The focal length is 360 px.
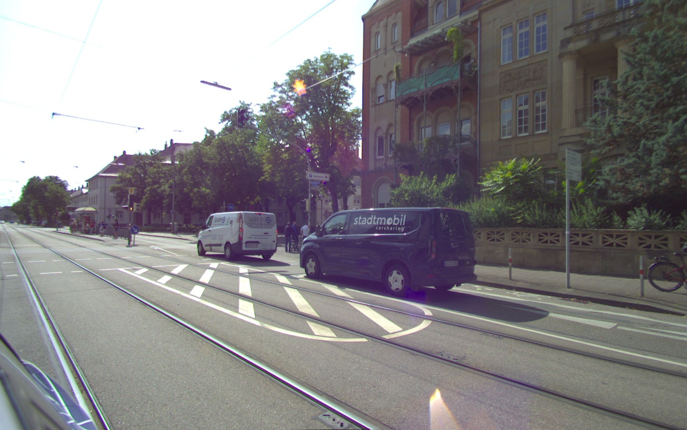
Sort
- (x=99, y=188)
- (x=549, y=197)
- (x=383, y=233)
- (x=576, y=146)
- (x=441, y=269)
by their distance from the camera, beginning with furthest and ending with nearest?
(x=99, y=188) > (x=576, y=146) > (x=549, y=197) > (x=383, y=233) > (x=441, y=269)

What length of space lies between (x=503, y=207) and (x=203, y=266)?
38.3 ft

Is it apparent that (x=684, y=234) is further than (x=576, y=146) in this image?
No

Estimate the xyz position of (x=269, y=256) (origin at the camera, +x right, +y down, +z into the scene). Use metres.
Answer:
(-2.74, 1.67, 14.38)

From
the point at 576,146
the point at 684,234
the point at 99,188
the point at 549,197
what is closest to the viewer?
the point at 684,234

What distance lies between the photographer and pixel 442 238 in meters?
7.12

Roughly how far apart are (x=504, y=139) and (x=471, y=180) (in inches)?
107

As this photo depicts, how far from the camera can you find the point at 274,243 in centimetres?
1460

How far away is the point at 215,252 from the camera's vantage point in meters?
15.3

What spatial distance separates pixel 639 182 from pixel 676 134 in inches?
87.9

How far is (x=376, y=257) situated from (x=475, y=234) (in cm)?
221

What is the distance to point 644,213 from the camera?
11.1 metres

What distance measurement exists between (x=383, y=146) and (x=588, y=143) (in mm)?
19208

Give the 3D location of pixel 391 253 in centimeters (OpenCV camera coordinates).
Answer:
(117, 86, 786)

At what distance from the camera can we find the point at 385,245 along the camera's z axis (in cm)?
797

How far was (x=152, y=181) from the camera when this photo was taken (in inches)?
2265

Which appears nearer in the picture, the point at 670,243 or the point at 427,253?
the point at 427,253

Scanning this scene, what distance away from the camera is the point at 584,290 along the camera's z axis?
9062 millimetres

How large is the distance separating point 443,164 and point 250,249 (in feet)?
39.1

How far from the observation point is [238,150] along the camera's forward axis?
3573 cm

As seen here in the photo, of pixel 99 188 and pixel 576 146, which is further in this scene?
pixel 99 188

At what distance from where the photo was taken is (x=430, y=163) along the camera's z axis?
20.9 metres

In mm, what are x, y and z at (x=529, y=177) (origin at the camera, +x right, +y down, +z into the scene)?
(7910, -1442, 14739)
